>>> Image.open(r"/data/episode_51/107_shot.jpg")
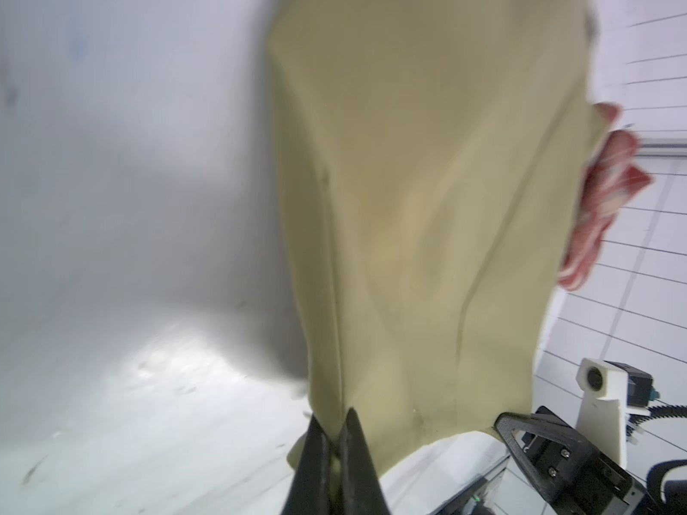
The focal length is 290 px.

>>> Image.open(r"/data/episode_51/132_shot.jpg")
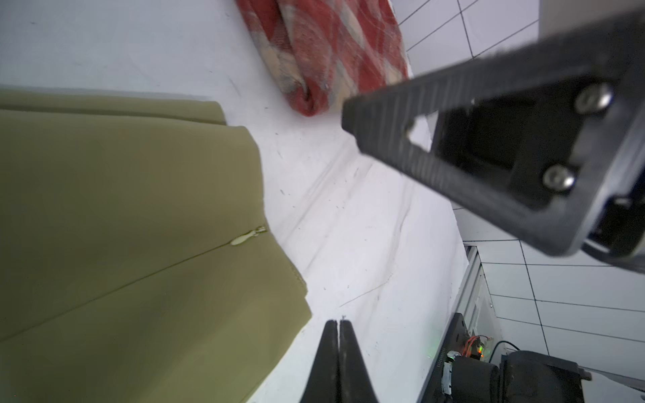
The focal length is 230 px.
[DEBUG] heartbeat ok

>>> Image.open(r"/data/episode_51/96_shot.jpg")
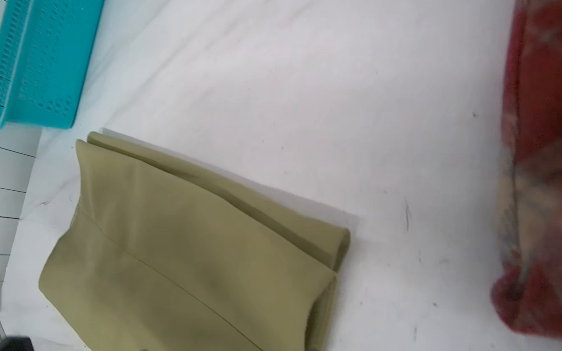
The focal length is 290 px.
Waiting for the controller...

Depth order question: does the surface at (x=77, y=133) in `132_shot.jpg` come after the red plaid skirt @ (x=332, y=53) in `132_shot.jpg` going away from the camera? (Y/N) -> N.
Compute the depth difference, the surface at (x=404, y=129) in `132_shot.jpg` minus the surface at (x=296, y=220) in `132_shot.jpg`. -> That's about -130 millimetres.
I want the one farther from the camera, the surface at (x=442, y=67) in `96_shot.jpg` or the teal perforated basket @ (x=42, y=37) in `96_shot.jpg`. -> The teal perforated basket @ (x=42, y=37) in `96_shot.jpg` is farther.
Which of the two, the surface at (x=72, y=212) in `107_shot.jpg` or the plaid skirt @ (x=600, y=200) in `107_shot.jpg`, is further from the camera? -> The plaid skirt @ (x=600, y=200) in `107_shot.jpg`, I'd say.
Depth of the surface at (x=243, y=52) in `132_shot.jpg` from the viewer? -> It's roughly 189 millimetres from the lens.
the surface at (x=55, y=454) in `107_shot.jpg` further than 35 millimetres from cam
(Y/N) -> Y.
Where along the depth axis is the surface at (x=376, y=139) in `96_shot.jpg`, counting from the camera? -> 201 millimetres.
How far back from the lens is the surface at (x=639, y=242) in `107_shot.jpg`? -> I'd say 685 millimetres.
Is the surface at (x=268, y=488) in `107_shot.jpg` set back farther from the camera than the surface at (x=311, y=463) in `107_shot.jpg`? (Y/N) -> Y.
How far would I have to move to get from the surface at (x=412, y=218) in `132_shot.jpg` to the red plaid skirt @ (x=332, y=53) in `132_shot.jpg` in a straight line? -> That's roughly 246 millimetres.
